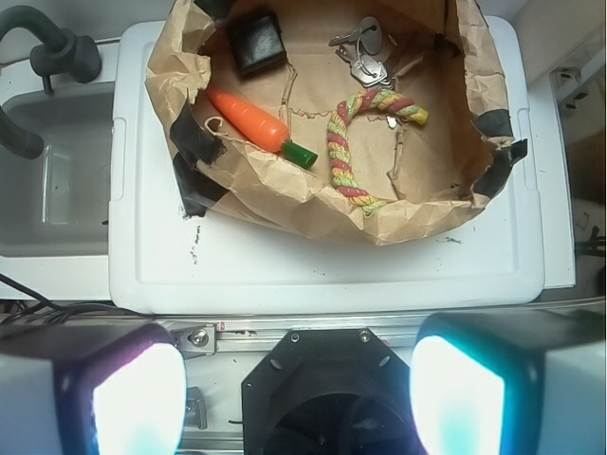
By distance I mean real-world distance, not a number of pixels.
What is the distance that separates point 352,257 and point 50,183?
31.4 centimetres

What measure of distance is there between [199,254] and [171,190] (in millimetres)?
64

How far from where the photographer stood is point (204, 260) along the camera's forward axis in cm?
27.7

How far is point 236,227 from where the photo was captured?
0.914 feet

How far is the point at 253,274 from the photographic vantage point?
10.84 inches

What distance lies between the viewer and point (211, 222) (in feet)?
0.915

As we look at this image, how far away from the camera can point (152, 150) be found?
284 millimetres

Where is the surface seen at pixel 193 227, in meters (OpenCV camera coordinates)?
(-0.085, -0.004, 0.279)

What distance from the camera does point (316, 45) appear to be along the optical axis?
11.06 inches

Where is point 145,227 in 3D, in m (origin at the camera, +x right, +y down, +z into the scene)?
(-0.129, -0.005, 0.279)

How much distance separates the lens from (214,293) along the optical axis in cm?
27.3

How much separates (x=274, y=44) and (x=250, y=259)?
188mm

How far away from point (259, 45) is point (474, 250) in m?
0.262

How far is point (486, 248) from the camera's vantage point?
276mm

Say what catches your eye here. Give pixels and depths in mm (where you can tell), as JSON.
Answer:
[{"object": "white counter", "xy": [312, 270], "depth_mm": 275}, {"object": "paper bowl", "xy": [284, 190]}]
